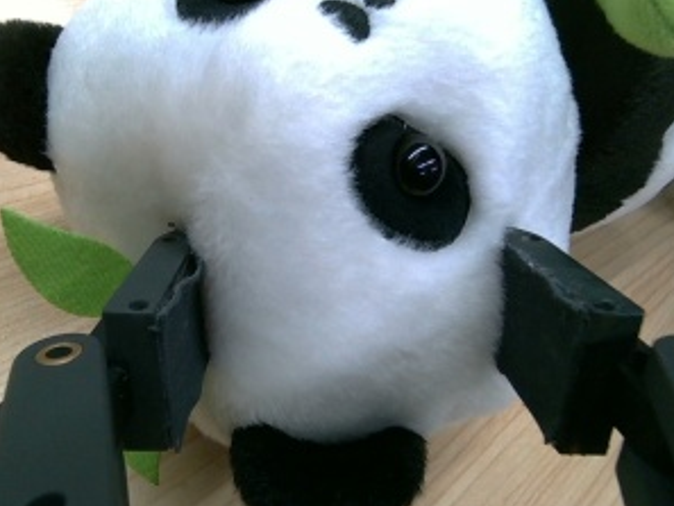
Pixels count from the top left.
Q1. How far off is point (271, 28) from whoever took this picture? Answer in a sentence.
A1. It's roughly 3.4 in from the lens.

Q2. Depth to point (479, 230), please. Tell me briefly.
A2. Depth: 3.2 in.

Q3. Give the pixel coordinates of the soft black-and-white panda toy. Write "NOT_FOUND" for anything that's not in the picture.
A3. (314, 196)

